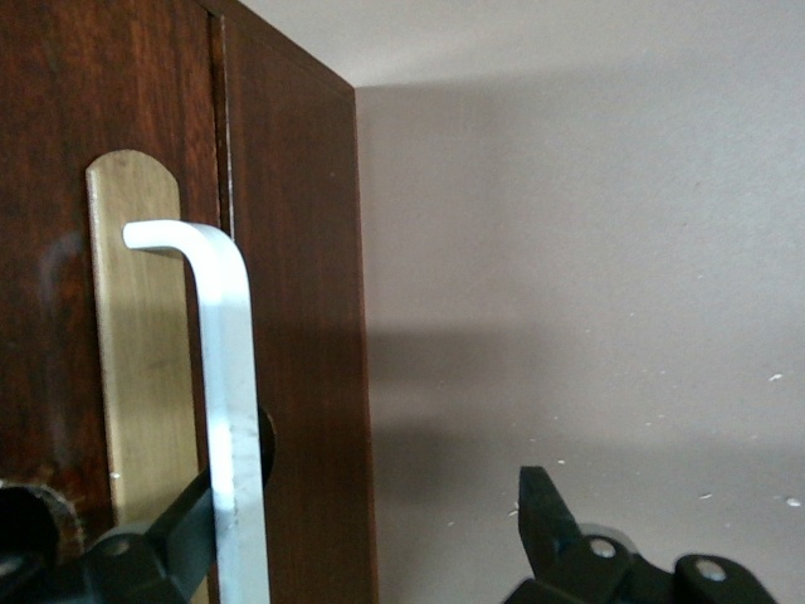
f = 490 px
> Lateral offset direction of the white handle relative to the TCP: left or right?
Left
> What's the end-effector-frame vertical offset between the gripper's line and the white handle in centimetres?
Up 7.8 cm
> I'd like the distance from the camera to the white handle. Report lengths in centimetres.
12.5 cm
